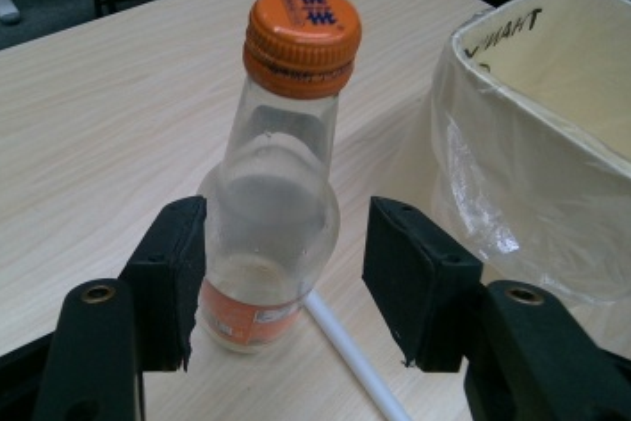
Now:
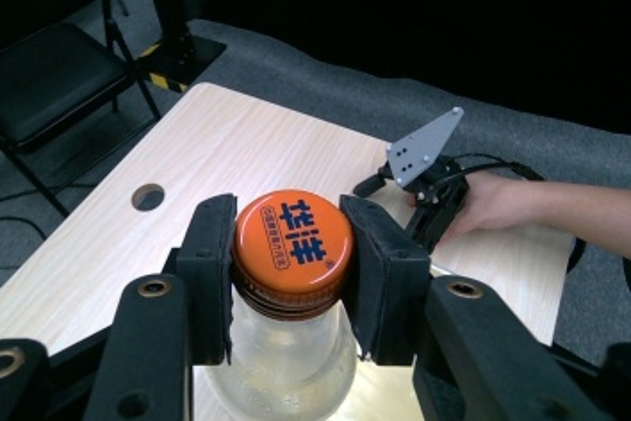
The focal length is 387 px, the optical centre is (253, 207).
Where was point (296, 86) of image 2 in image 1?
hidden
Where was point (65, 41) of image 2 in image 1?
out of view
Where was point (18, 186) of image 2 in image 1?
hidden
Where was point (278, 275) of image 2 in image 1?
moved
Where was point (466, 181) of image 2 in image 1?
out of view
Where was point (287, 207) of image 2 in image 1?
moved
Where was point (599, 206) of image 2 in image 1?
out of view
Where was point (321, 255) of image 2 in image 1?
moved
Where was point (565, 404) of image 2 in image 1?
on the gripper
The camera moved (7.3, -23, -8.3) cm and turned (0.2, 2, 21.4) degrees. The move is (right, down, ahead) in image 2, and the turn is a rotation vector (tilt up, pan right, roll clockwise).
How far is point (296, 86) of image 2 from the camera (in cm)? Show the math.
Same point in image 1: hidden, so can't triangulate
Depth by eye ~ 154.3 cm
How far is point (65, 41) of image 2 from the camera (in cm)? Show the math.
Same point in image 1: out of view, so can't triangulate
Depth by eye ~ 118.1 cm
